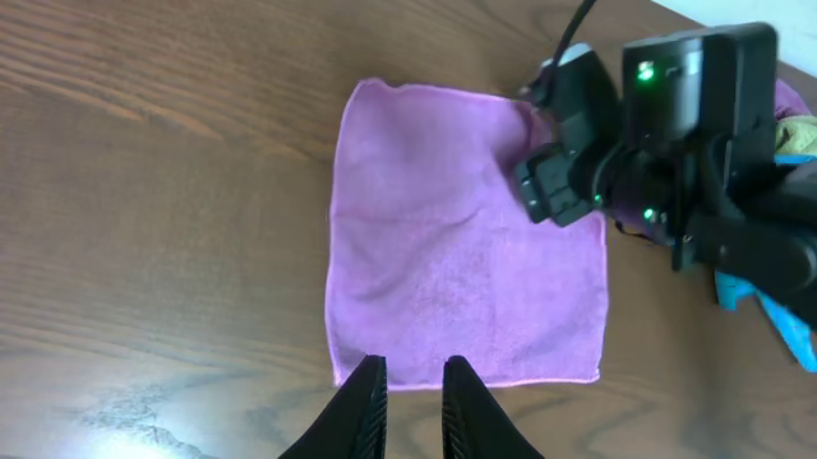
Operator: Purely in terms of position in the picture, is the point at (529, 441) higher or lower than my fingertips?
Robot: lower
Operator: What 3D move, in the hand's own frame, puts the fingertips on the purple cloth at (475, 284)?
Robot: right: 62 millimeters, down: 154 millimeters and forward: 269 millimeters
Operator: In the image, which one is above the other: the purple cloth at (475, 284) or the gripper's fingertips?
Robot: the purple cloth at (475, 284)
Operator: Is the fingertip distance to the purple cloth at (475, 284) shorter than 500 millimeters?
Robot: yes
